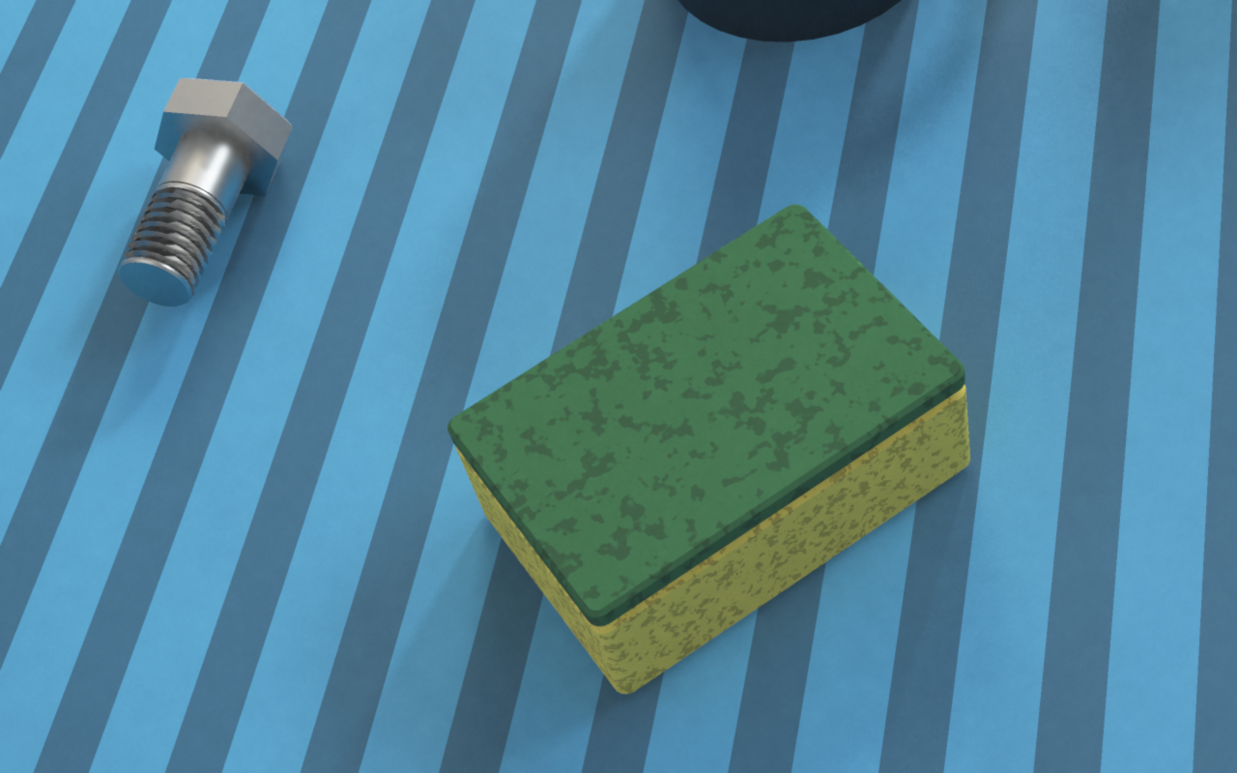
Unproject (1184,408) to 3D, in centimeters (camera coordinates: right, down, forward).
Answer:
(12.6, 0.5, 45.2)

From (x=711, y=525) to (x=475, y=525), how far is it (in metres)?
0.076

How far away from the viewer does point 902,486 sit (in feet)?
1.443

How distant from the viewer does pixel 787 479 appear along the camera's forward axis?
0.415 meters

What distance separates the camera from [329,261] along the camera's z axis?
1.710 ft

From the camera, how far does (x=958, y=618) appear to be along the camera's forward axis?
432 millimetres

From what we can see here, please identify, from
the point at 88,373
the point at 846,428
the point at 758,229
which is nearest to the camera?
the point at 846,428

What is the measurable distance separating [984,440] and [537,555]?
107 mm

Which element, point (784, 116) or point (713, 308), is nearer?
point (713, 308)

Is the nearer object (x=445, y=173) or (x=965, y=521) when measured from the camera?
(x=965, y=521)

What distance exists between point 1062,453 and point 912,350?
0.160ft

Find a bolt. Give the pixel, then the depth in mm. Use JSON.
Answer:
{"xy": [201, 183], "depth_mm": 512}

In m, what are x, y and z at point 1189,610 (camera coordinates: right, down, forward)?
(0.119, 0.047, 0.424)

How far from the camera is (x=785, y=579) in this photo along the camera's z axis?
1.437ft

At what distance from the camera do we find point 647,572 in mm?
408

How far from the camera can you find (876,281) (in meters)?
0.440

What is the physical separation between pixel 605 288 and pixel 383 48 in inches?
4.41

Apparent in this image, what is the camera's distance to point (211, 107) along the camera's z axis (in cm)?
51.6
